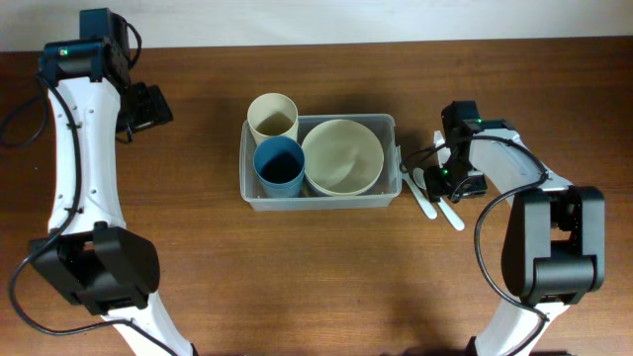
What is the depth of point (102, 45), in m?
0.52
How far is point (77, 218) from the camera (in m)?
0.46
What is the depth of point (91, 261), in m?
0.51
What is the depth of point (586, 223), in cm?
49.6
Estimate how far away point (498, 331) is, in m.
0.62
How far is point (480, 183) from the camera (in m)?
0.85
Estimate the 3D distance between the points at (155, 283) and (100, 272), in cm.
6.3
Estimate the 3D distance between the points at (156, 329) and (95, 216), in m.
0.20
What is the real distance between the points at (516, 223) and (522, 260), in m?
0.04
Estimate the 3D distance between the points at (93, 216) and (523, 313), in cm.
50.5
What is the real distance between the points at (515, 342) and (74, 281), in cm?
55.0
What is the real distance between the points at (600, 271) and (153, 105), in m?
0.64
